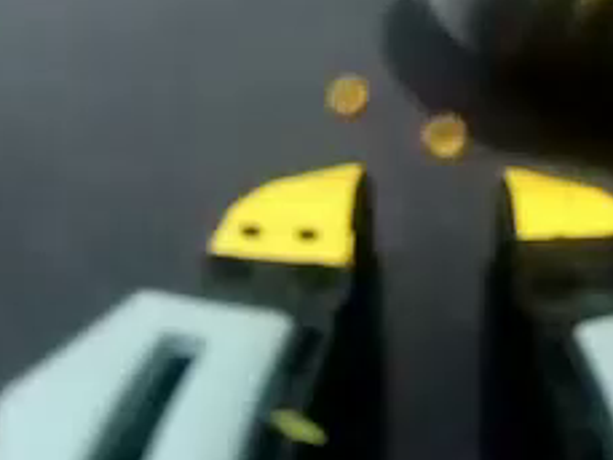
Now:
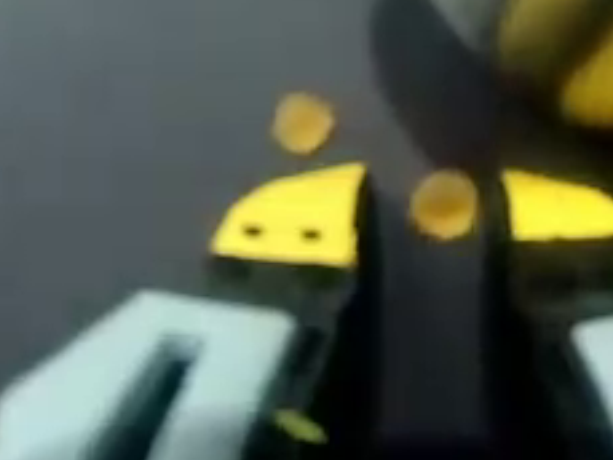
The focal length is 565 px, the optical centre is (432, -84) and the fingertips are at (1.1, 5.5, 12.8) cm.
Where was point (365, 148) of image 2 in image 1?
[373, 135]
